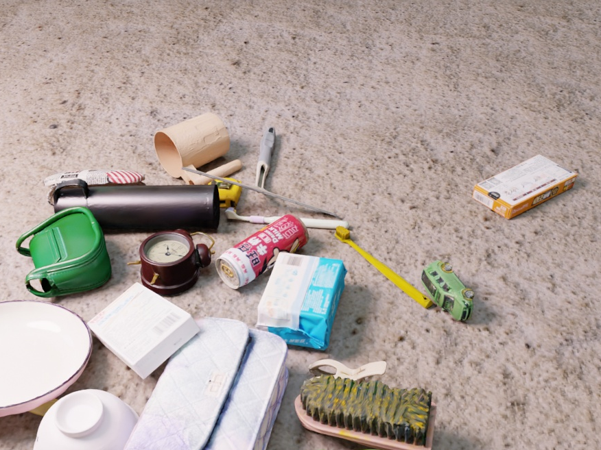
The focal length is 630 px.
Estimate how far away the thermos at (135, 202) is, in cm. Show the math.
Edge pixels: (52, 204), (219, 210)
True size parallel to the image plane ≈ 25.1 cm
Apparent size = √((219 − 52)² + (210 − 204)²) = 167 px
Distance = focal length × true size ÷ apparent size = 630 × 25.1 ÷ 167 = 94.7 cm
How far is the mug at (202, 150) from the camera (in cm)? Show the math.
Edge pixels: (160, 164), (229, 137)
True size parallel to the image plane ≈ 12.6 cm
Apparent size = √((229 − 160)² + (164 − 137)²) = 74 px
Distance = focal length × true size ÷ apparent size = 630 × 12.6 ÷ 74 = 107.3 cm
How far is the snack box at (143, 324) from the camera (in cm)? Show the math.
Edge pixels: (113, 353), (171, 302)
True size parallel to the image plane ≈ 9.2 cm
Apparent size = √((171 − 113)² + (353 − 302)²) = 77 px
Distance = focal length × true size ÷ apparent size = 630 × 9.2 ÷ 77 = 75.3 cm
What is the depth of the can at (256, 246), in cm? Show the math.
Edge pixels: (220, 277), (303, 224)
True size parallel to the image plane ≈ 13.8 cm
Apparent size = √((303 − 220)² + (277 − 224)²) = 98 px
Distance = focal length × true size ÷ apparent size = 630 × 13.8 ÷ 98 = 88.7 cm
